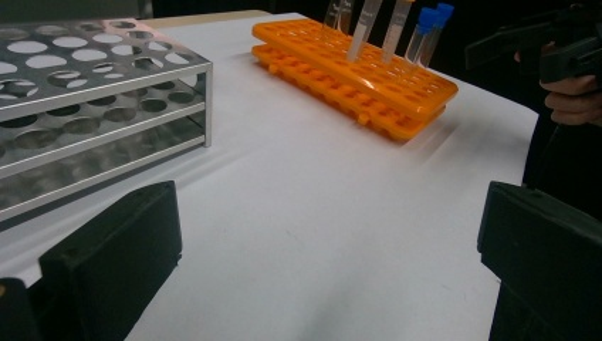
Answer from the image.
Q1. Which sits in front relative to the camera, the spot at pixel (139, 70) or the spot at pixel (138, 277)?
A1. The spot at pixel (138, 277) is the nearer one.

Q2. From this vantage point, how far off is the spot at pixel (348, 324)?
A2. I'd estimate 6.7 inches.

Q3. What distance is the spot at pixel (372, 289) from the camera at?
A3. Looks like 7.5 inches.

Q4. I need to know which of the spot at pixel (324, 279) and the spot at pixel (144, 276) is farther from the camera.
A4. The spot at pixel (324, 279) is further.

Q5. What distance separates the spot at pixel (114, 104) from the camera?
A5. Maybe 7.5 inches.

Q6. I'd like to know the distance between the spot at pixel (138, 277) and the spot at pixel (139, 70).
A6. Somewhere around 6.3 inches.

